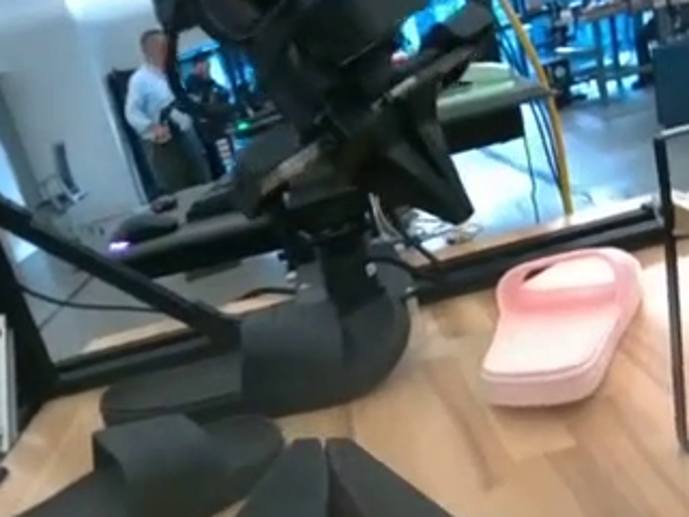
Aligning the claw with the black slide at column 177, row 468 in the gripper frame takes 7.0 centimetres to the left and 18.5 centimetres down.
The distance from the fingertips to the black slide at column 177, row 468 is 36.3 centimetres.
